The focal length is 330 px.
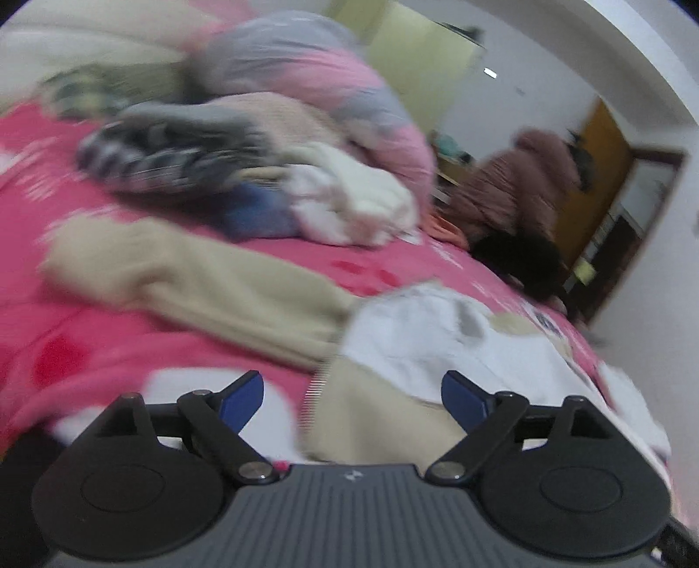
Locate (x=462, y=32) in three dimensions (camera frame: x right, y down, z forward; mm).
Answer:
(923, -2225, 1944)

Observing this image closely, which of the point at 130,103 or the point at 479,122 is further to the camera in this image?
the point at 479,122

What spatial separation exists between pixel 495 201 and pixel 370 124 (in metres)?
0.57

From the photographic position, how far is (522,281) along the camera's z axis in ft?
3.30

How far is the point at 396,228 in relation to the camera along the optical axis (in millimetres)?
678

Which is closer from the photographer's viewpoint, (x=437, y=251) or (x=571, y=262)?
(x=437, y=251)

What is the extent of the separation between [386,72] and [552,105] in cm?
147.2

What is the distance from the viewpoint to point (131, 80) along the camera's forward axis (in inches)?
21.42

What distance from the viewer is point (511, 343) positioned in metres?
0.51

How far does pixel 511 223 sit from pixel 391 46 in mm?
2043

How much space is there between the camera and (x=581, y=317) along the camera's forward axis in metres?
1.22

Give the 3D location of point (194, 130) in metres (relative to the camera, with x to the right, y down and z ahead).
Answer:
(-0.211, -0.222, 0.358)

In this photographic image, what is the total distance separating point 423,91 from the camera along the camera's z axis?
2.18 metres

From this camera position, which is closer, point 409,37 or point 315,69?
point 315,69

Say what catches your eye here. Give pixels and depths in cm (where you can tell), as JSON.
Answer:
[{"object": "pink bedsheet", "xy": [87, 332], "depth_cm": 17.3}, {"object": "brown padded jacket", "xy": [515, 188], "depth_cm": 100.7}, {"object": "yellow-green cabinet", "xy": [419, 57], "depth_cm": 204.5}, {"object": "orange door", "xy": [598, 175]}]

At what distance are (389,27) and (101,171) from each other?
8.761 ft

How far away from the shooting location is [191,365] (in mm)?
207

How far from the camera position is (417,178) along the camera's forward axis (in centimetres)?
77.2
